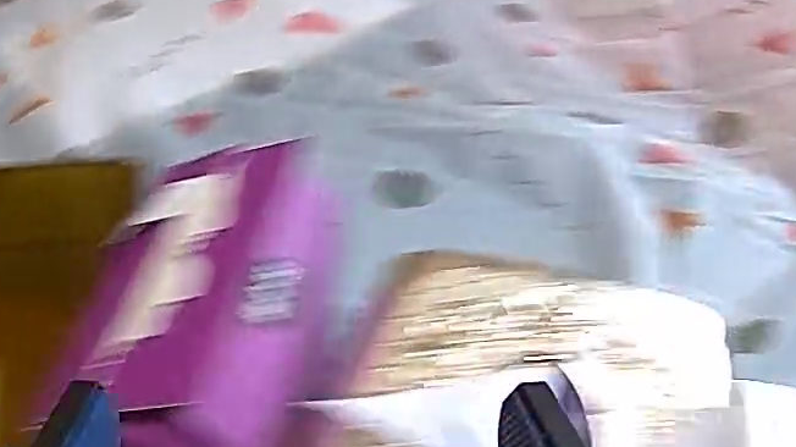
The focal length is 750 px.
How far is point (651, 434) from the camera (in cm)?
17.7
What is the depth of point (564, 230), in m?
0.37
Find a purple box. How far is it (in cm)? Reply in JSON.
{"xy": [204, 327], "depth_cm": 17.4}
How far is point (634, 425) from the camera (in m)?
0.18
